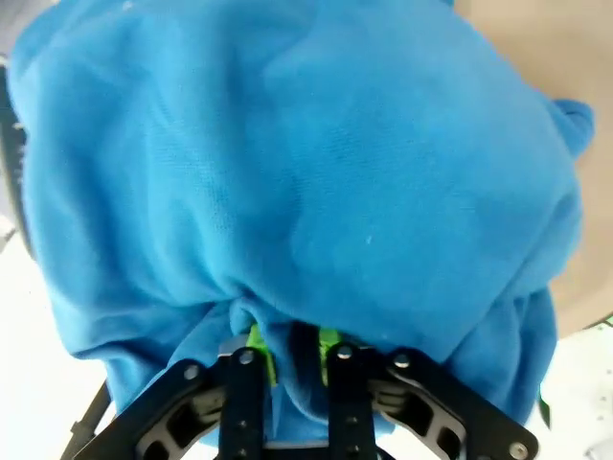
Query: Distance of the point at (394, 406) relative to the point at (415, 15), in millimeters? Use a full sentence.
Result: The straight-line distance between the point at (415, 15) and the point at (394, 406) is 132 mm.
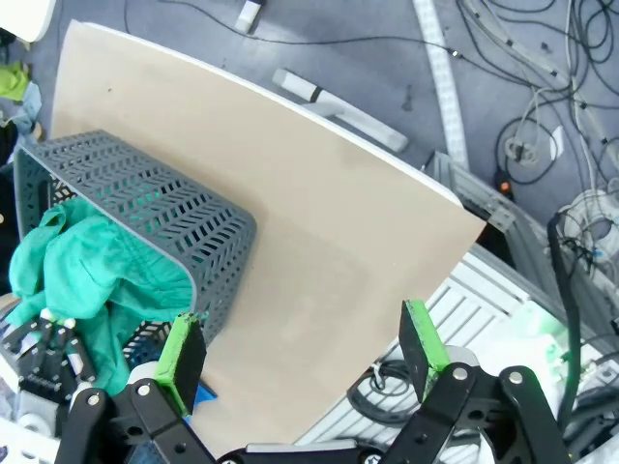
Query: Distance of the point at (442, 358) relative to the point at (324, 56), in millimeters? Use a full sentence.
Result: The straight-line distance between the point at (324, 56) and the point at (442, 358) is 1188 mm.
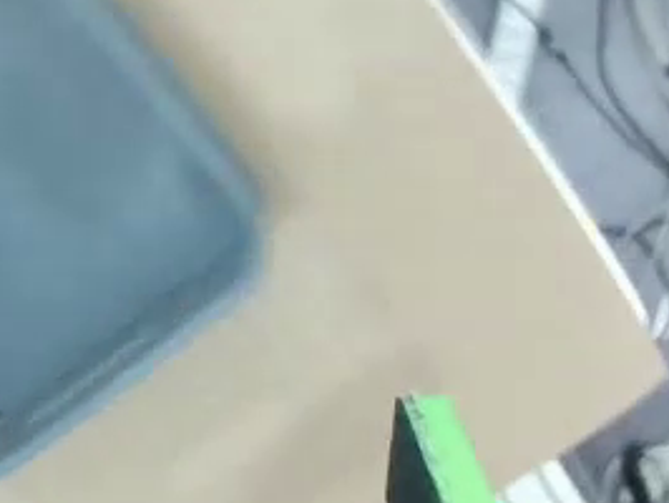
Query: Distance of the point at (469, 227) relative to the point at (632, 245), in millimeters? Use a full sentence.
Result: The straight-line distance between the point at (632, 245) and the point at (469, 227) is 957 mm.
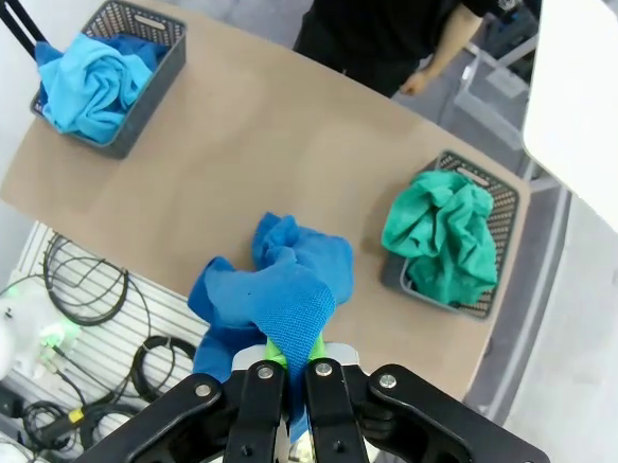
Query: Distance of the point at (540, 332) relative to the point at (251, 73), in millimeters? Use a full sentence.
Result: The straight-line distance between the point at (251, 73) and the point at (540, 332) is 1961 mm.
